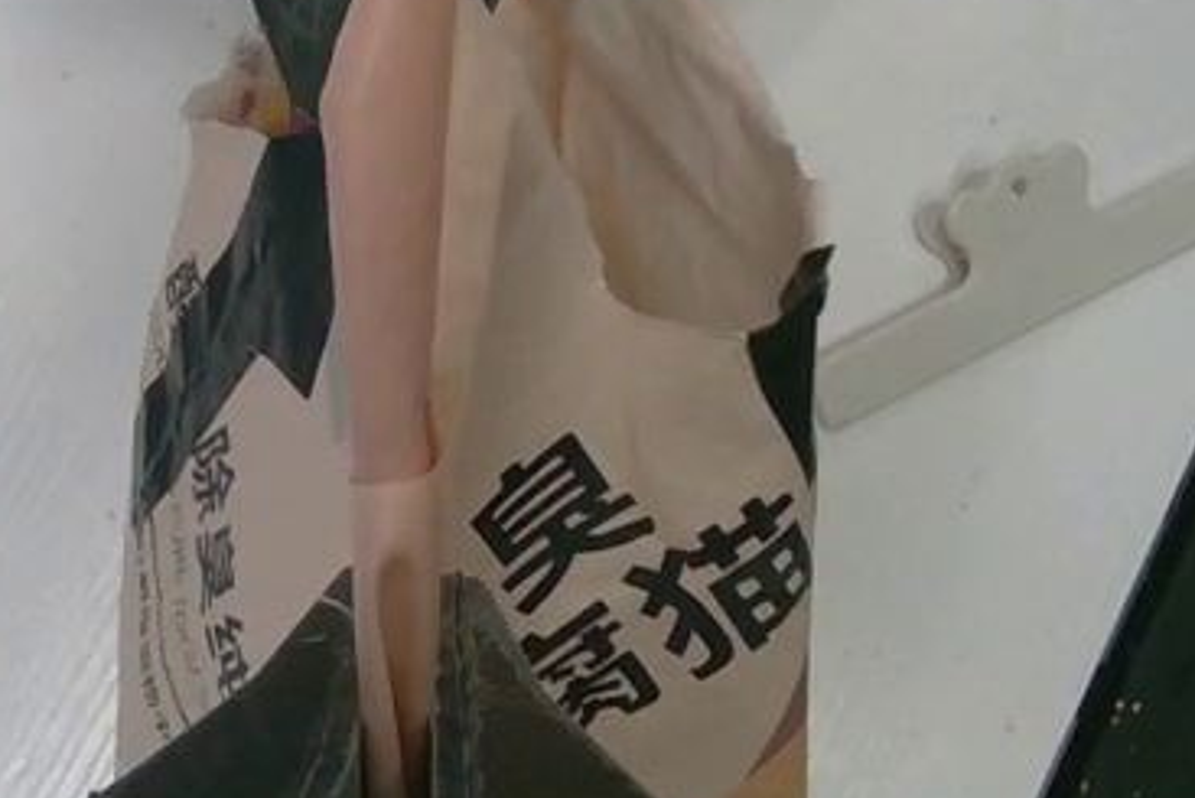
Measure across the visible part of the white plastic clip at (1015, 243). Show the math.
Actual size ≈ 4.5 cm
Edges: (980, 173), (1054, 318)
Size in pixels = √((1054 - 980)² + (318 - 173)²) = 163 px
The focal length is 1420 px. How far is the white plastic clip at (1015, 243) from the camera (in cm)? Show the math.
Distance from the camera = focal length × actual size / size in pixels = 1420 × 4.5 / 163 = 39.2 cm
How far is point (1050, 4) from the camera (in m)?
0.413
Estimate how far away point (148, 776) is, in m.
0.090
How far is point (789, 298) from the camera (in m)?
0.192
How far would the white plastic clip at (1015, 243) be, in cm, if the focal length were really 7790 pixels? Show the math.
Distance from the camera = focal length × actual size / size in pixels = 7790 × 4.5 / 163 = 215.1 cm
